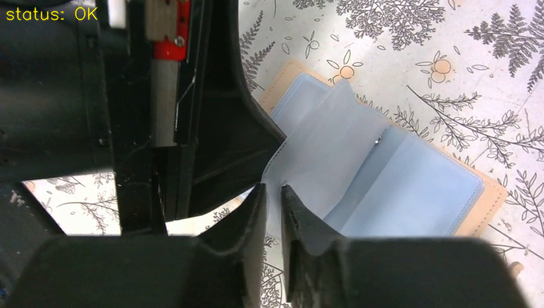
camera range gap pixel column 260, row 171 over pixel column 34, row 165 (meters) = 0.069
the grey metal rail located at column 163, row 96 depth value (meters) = 0.077
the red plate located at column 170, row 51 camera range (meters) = 0.069
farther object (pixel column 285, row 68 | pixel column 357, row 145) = pixel column 285, row 68
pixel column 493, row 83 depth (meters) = 0.173
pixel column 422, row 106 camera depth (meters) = 0.179
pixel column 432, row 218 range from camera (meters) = 0.165
